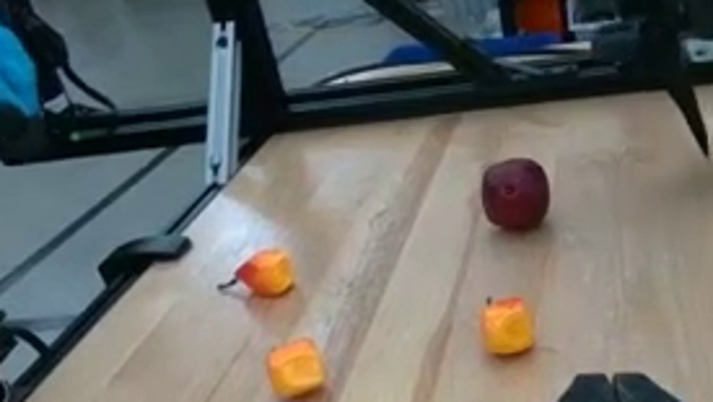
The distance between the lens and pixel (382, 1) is 0.75 meters.
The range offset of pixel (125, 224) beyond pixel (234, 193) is 2.49 meters.
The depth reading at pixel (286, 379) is 0.42 meters.
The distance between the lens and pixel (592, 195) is 0.55 meters.
